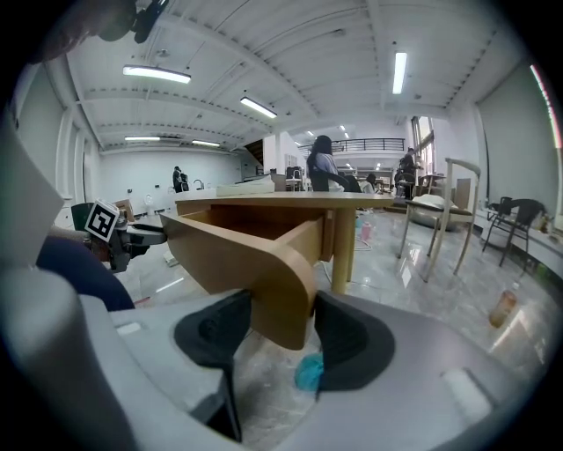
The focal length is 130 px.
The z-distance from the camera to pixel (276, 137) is 446 centimeters.
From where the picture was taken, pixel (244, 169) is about 591 centimeters away.
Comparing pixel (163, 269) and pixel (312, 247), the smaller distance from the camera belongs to pixel (312, 247).
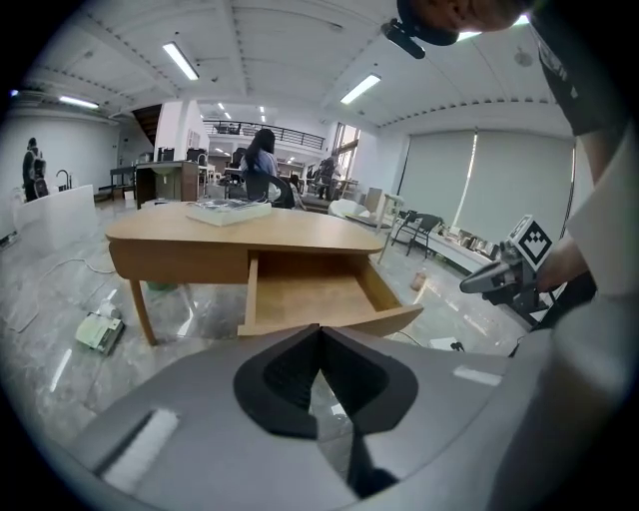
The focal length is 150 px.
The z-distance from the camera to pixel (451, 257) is 215 centimeters.
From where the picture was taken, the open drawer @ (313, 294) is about 38 centimeters away.
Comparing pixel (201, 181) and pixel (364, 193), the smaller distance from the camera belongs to pixel (201, 181).
